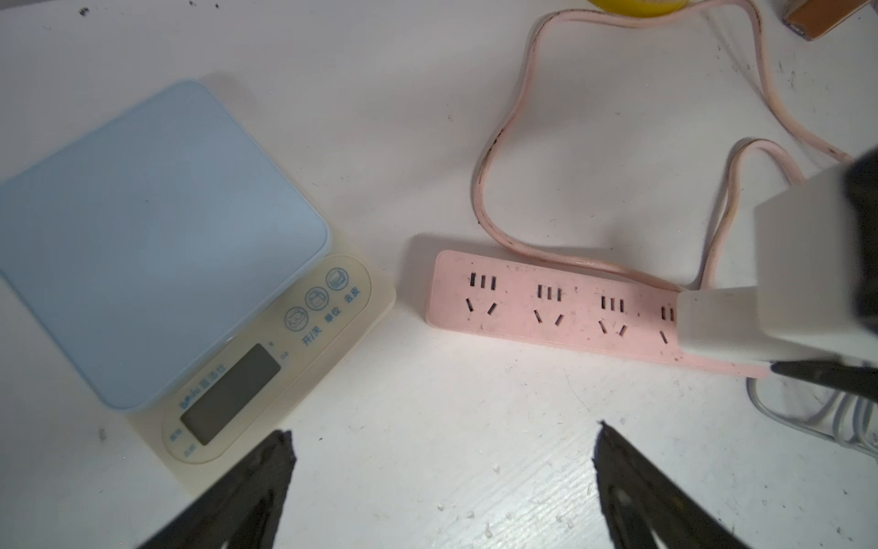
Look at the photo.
(1) Give the coordinates of the pink power strip relative to where the fingertips meet when the gripper is closed, in centimetres, camera axes x right, y down, z forward.
Solution: [3.5, -3.4, 8.7]
